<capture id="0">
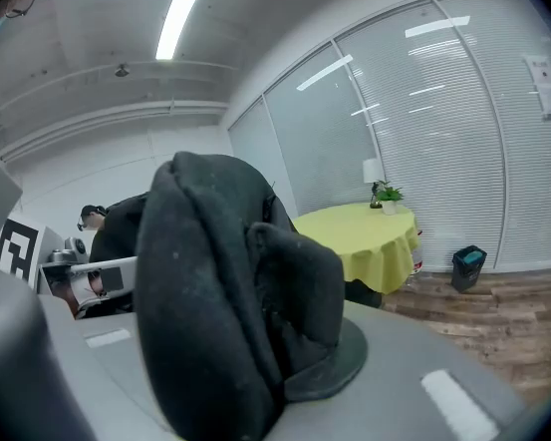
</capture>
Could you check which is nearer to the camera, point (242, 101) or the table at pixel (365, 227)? the table at pixel (365, 227)
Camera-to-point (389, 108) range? about 0.916 m
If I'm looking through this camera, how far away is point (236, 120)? about 2.260 m
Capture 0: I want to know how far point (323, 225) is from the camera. about 1.132 m
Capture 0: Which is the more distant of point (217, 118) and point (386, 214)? point (217, 118)
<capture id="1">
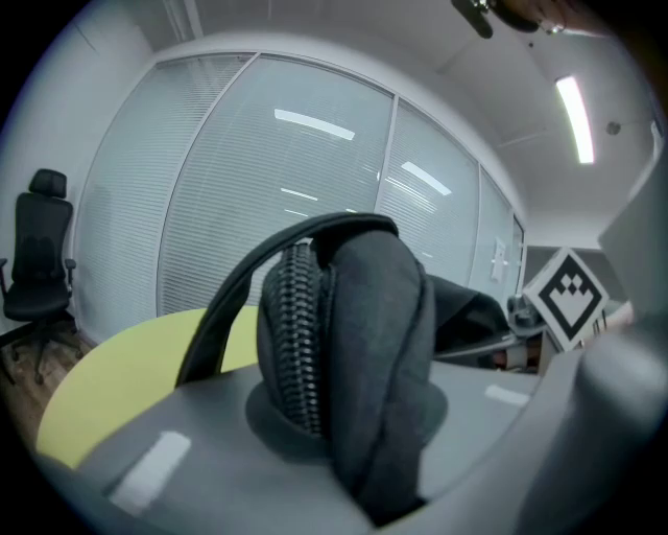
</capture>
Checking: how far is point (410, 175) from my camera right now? about 0.932 m
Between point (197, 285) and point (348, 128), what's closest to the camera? point (197, 285)
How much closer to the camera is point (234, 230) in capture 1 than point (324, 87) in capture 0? 0.523 m
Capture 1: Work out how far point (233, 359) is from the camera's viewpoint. about 0.325 m
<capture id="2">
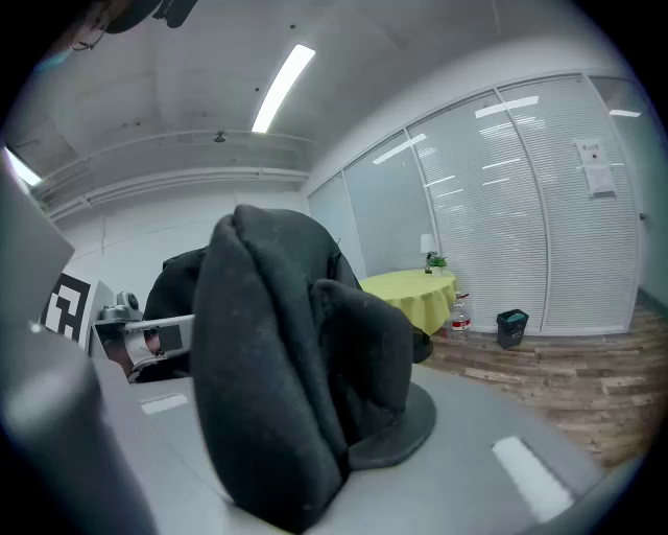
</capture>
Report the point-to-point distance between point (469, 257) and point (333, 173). about 2.377 m
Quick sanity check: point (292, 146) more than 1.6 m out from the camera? yes
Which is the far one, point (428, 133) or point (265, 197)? point (265, 197)
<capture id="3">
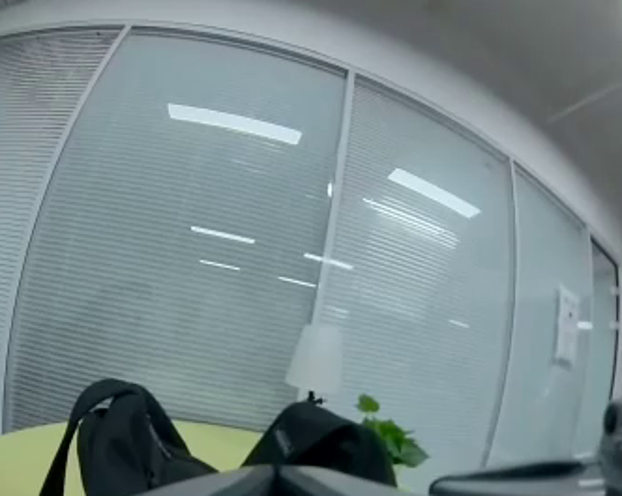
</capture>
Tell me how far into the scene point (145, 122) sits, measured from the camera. about 1.035 m
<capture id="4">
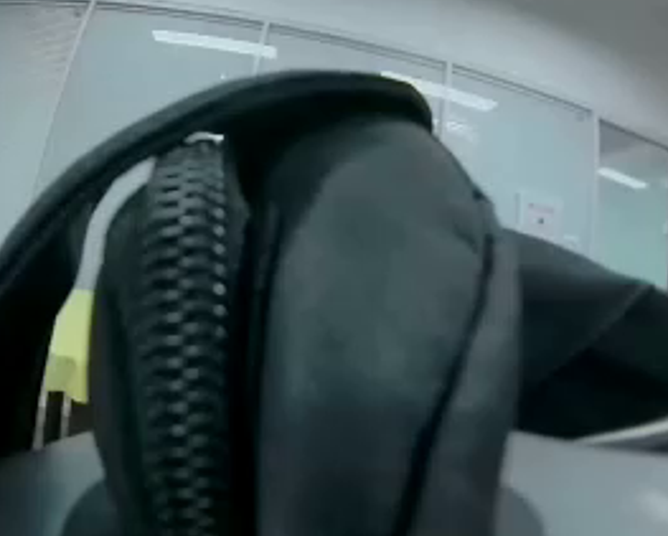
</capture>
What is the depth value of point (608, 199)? about 2.415 m
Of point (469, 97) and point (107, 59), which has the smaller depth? point (107, 59)
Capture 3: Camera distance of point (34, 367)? about 0.628 m
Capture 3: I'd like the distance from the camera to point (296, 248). about 1.077 m
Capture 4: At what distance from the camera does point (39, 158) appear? about 1.725 m
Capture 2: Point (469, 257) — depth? about 1.345 m
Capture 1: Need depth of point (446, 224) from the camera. about 1.064 m
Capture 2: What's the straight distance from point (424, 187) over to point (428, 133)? about 0.651 m
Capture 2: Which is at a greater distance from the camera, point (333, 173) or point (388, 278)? point (333, 173)
